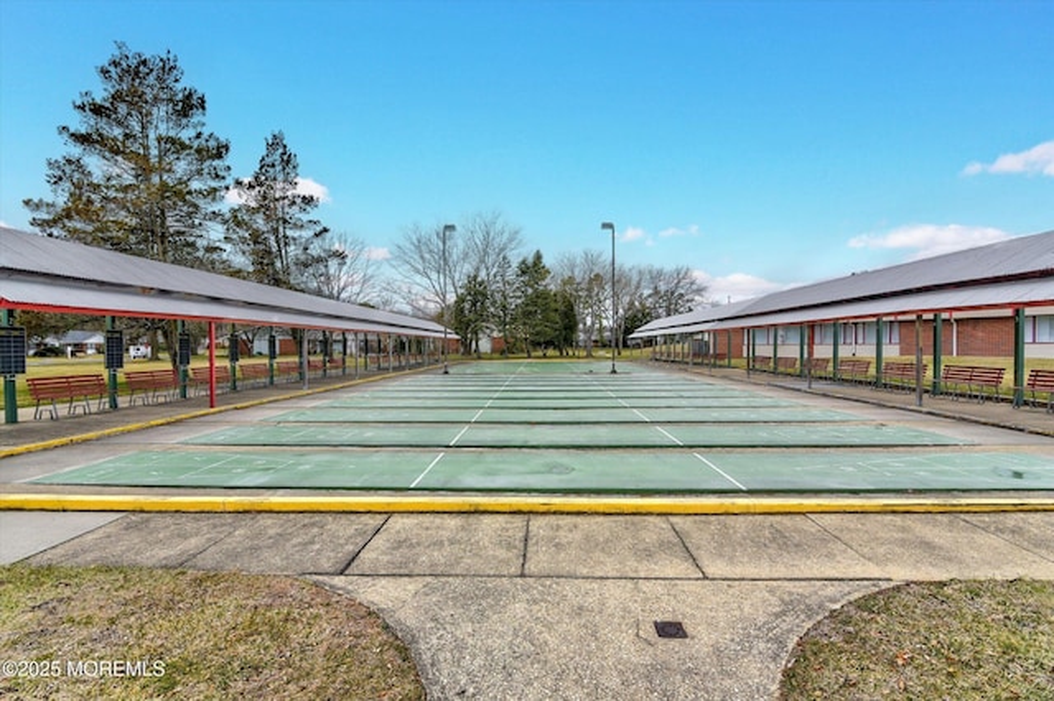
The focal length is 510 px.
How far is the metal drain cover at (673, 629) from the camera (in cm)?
347.7
